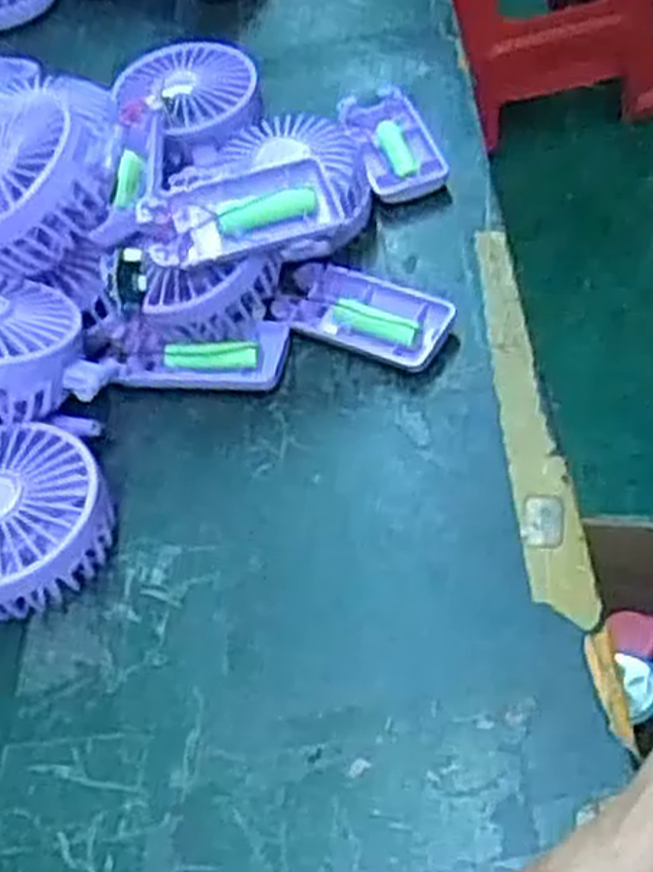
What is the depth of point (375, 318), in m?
0.56
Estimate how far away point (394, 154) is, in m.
0.64
